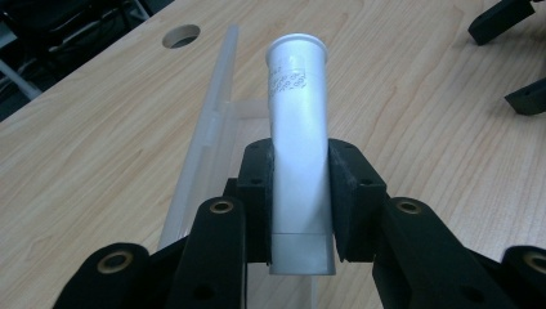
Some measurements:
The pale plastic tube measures 0.019 metres across.
